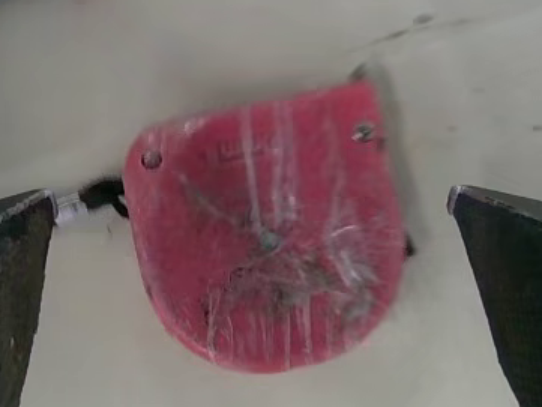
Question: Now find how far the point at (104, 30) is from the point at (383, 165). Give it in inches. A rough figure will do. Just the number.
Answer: 3

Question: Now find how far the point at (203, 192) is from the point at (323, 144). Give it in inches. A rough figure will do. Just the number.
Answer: 1

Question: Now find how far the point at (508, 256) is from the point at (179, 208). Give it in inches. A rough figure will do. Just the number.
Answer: 2

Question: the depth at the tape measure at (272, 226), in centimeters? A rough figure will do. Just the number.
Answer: 12

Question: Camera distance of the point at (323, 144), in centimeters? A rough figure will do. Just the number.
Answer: 12

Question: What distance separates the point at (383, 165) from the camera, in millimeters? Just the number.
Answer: 121

